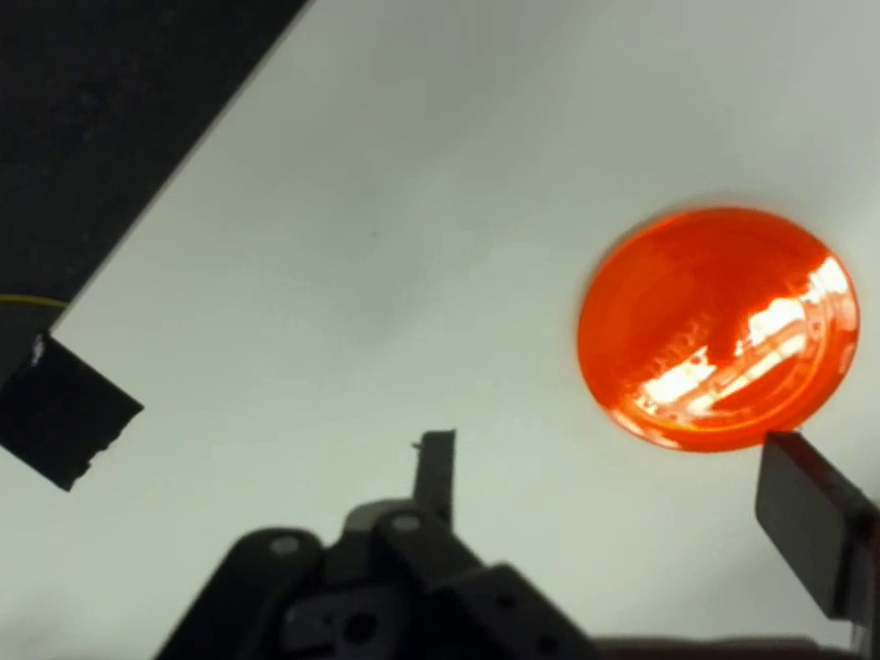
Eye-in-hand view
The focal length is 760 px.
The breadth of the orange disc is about 70 mm.
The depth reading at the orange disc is 192 mm.
